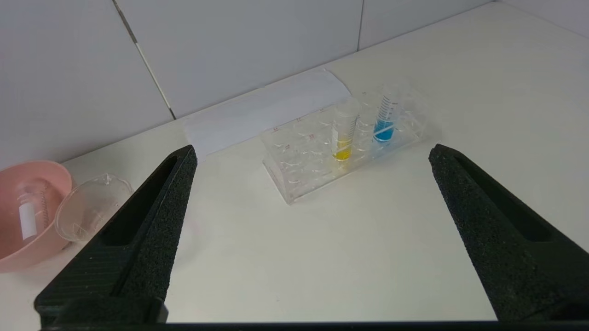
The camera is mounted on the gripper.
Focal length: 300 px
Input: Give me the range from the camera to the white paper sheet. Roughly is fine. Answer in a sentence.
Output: The distance from the camera to the white paper sheet is 522 mm.
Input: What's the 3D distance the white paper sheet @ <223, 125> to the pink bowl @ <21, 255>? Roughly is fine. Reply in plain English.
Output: Straight-line distance, the white paper sheet @ <223, 125> to the pink bowl @ <21, 255>: 316 mm.
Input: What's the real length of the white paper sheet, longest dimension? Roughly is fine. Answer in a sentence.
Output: At full length, the white paper sheet measures close to 303 mm.
